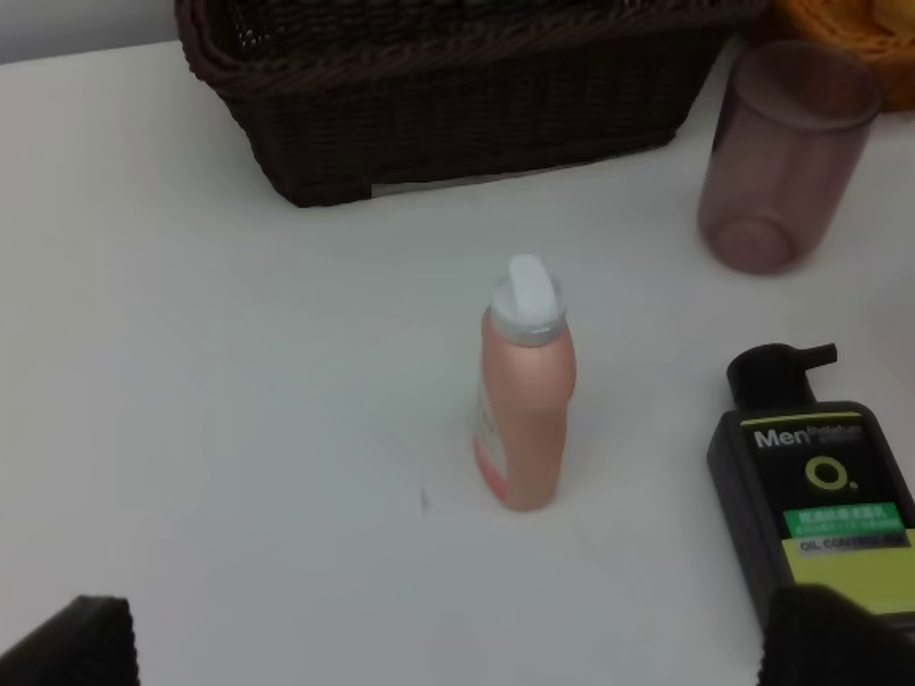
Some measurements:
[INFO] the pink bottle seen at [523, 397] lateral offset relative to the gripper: right 0.036 m
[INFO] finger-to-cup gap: 0.371 m
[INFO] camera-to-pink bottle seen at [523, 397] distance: 0.357 m
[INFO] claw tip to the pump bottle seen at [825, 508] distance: 0.290 m
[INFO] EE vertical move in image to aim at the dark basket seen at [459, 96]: up
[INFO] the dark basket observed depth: 0.485 m
